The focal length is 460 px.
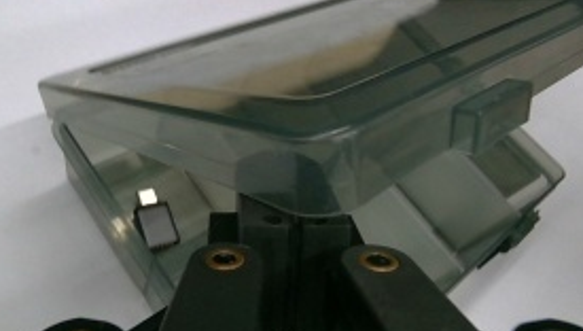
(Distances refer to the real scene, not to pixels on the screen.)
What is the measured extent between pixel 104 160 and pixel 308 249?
139mm

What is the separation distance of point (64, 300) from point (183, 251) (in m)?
0.05

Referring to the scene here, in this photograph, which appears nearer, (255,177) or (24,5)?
(255,177)

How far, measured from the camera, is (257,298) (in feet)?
0.21

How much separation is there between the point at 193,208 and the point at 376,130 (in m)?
0.14

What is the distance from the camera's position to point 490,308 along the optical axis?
22.8 cm

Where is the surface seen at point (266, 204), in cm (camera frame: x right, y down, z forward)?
(-0.5, 0.8, 8.9)

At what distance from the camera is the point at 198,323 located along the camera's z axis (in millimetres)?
60

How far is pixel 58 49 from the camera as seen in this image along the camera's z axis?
0.717 feet

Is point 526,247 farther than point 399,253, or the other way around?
point 526,247

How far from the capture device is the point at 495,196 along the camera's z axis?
21.3 centimetres

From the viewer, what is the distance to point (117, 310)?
16.3 centimetres

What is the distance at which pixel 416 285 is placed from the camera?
0.07 meters

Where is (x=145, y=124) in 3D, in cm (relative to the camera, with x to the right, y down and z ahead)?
(-3.3, -0.9, 10.3)

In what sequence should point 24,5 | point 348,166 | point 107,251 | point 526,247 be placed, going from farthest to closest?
1. point 526,247
2. point 24,5
3. point 107,251
4. point 348,166

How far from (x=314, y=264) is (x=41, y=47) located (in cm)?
19.7

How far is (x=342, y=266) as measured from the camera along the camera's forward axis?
75 mm
